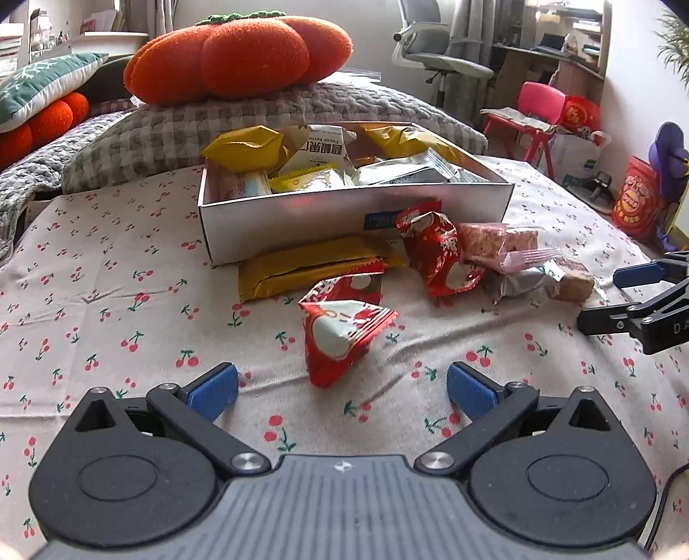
Question: The spot at pixel [187, 143] is how far from the camera? Roughly is fine.
Answer: about 0.34 m

Question: How far is the spot at pixel [582, 225] from where the picture was taken? Roughly is fine.
Answer: about 0.31 m

Question: Out of the spot at pixel [303, 151] and the spot at pixel [200, 256], which is closer in?
Answer: the spot at pixel [200, 256]

